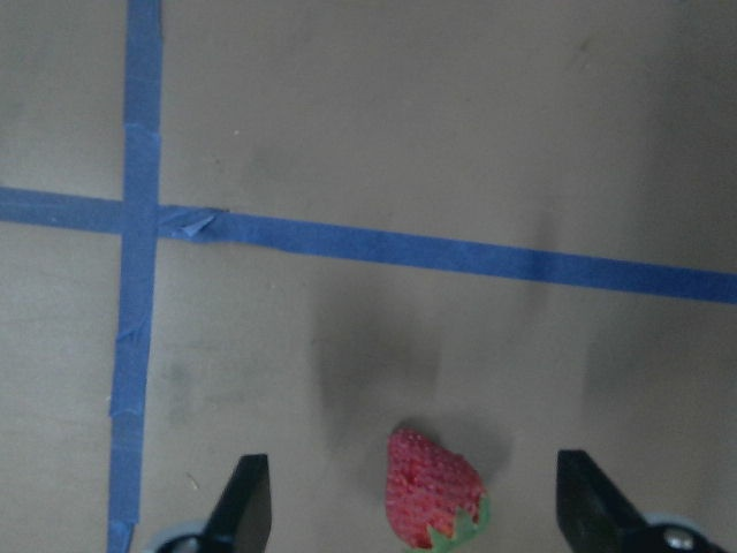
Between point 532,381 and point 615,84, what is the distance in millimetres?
96

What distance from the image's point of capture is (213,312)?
165 millimetres

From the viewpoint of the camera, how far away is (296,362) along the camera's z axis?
6.70 inches

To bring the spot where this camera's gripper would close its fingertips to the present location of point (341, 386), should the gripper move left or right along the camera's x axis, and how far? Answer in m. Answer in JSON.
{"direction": "left", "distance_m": 0.021}

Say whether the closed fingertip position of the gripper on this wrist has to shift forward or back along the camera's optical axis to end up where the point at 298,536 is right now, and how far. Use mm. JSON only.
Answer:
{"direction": "forward", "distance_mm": 23}

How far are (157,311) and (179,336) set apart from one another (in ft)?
0.03

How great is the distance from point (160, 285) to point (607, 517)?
134 millimetres

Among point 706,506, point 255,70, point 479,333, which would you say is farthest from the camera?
point 706,506

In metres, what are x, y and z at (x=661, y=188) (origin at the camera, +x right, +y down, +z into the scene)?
(0.091, -0.028, 0.167)

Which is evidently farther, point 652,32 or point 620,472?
point 620,472

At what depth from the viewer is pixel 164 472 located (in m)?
0.17

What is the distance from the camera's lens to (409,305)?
0.555 feet

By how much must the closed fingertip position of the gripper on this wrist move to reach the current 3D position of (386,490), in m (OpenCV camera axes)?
(-0.007, 0.008, 0.004)

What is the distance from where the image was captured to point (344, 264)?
165mm

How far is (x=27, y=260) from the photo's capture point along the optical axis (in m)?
0.16

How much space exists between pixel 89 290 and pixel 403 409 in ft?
0.34

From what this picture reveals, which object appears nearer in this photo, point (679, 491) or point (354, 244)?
point (354, 244)

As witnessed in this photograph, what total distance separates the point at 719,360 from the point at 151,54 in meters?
0.20

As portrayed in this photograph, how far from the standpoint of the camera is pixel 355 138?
0.16m

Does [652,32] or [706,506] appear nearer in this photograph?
[652,32]

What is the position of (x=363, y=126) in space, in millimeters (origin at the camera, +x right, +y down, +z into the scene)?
(-2, -45, 157)

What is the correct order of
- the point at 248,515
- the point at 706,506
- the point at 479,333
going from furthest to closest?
1. the point at 706,506
2. the point at 479,333
3. the point at 248,515

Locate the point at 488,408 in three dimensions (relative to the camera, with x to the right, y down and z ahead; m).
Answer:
(0.040, 0.043, 0.179)

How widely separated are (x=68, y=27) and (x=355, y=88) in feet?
0.26

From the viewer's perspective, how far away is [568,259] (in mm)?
170

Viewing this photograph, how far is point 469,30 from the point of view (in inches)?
6.03

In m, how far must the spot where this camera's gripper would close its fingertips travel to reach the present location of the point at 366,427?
0.02
